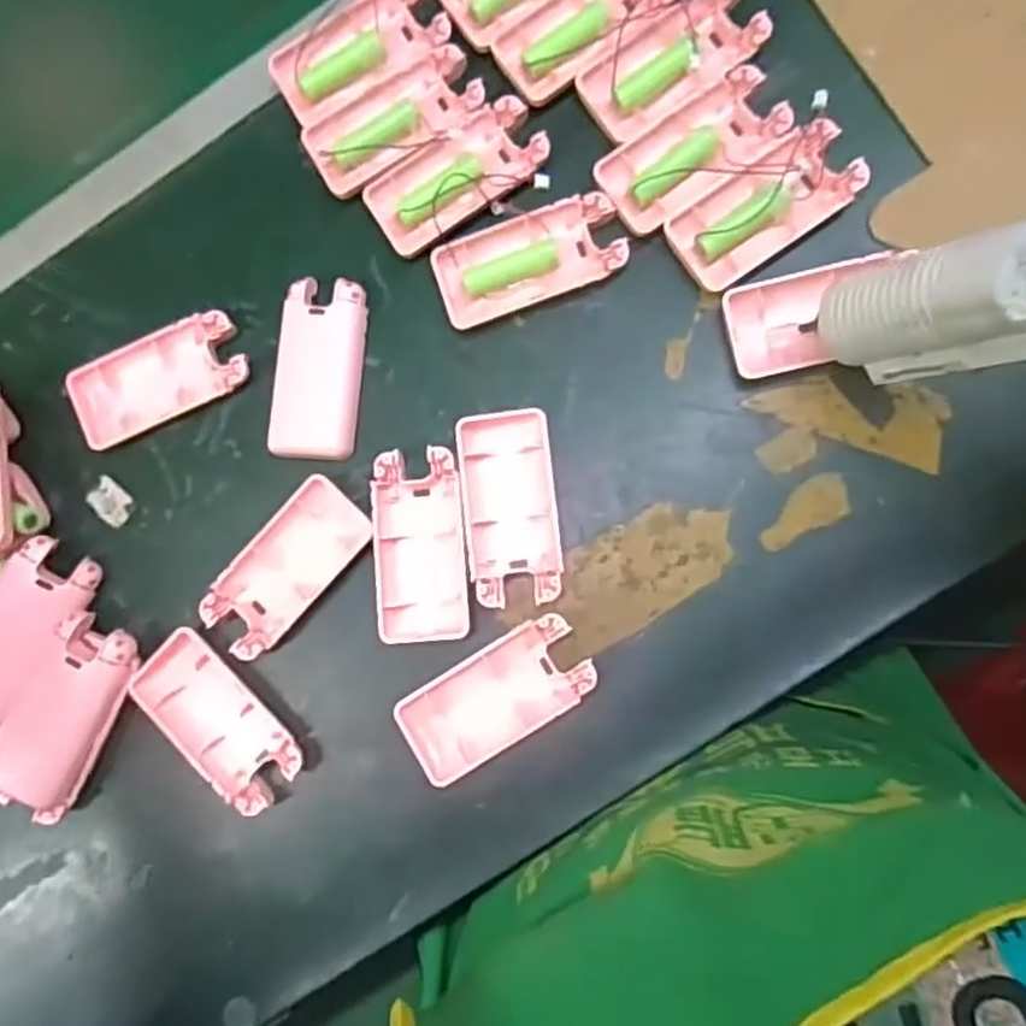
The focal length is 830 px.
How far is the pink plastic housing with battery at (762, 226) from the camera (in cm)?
40.9
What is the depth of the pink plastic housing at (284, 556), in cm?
42.5
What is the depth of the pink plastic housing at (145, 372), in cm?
44.6
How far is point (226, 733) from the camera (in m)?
0.417
